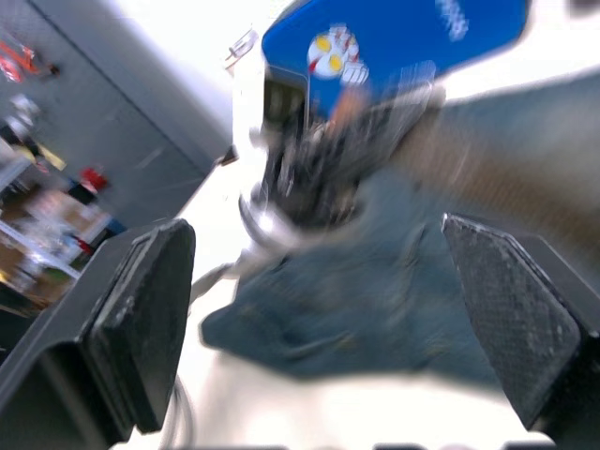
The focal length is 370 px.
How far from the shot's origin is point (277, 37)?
0.545m

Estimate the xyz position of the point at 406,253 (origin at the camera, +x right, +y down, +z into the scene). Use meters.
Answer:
(0.089, 0.027, 0.307)

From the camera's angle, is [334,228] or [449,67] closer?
[334,228]

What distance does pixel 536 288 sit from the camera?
6.5cm

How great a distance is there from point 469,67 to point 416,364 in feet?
1.382

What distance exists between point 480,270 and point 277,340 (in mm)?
268

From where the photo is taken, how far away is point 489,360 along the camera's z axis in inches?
3.30

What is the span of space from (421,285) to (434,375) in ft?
0.223

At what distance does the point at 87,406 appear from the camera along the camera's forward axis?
0.202ft

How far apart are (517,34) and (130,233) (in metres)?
0.531

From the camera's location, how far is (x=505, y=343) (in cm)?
7.5

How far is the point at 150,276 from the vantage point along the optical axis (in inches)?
2.66

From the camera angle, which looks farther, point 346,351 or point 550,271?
point 346,351

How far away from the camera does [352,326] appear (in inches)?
11.54

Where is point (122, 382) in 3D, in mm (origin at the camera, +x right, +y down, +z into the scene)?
(-31, 28, 63)

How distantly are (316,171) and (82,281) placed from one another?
0.446 ft

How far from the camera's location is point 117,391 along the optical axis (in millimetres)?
63

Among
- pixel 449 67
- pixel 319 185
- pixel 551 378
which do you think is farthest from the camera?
pixel 449 67

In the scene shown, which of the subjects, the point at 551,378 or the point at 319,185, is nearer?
the point at 551,378

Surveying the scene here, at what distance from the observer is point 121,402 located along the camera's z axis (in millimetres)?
64

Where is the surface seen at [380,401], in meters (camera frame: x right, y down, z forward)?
(0.054, 0.122, 0.245)

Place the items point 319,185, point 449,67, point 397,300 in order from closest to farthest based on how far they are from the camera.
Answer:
point 319,185, point 397,300, point 449,67

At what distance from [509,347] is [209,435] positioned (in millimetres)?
316
